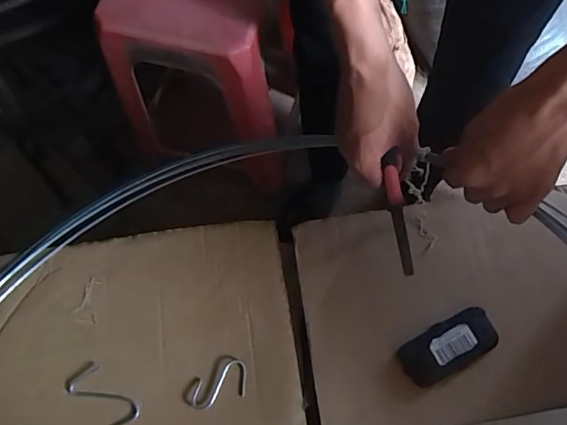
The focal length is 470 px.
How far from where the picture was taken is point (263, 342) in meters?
0.523

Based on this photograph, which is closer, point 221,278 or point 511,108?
point 511,108

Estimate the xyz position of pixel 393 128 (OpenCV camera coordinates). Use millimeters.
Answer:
(101, -76, 428)

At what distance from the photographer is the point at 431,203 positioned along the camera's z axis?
0.561m

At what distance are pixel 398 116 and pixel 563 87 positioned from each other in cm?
13.4

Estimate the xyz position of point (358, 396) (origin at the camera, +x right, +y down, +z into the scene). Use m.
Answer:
(0.081, 0.198, 0.494)

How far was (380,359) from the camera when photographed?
51.1 centimetres

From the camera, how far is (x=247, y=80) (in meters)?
0.758

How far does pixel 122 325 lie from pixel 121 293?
37 millimetres

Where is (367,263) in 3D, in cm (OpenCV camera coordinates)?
(10.0, 6.0, 55.0)

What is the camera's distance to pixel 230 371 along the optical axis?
510 millimetres

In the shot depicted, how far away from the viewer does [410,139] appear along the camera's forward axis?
0.441 metres

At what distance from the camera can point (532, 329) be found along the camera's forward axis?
1.709ft

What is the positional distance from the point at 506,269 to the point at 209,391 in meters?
0.374

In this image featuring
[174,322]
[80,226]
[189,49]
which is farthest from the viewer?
[189,49]

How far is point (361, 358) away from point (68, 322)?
1.096ft

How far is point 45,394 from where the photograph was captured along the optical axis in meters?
0.515

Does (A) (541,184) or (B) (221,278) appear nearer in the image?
(A) (541,184)

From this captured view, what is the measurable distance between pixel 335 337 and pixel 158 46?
51.3 cm

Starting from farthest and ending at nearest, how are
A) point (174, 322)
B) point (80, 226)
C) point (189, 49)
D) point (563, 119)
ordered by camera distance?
point (189, 49) > point (80, 226) > point (174, 322) > point (563, 119)

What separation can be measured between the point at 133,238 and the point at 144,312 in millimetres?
93

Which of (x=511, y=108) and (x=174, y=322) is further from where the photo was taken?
(x=174, y=322)

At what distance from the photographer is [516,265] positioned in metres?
0.552
